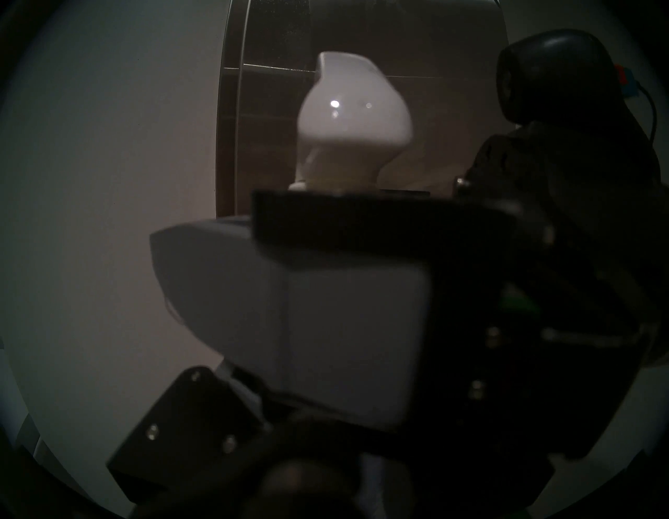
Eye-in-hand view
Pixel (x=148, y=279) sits 22 cm from the camera.
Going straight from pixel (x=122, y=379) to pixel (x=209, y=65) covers 32 cm.
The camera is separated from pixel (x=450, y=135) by 24 cm.
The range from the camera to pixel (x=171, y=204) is 21 cm.
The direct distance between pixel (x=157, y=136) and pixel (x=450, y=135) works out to 27 cm.
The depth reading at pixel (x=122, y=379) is 22 cm.
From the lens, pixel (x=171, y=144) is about 20 cm away.
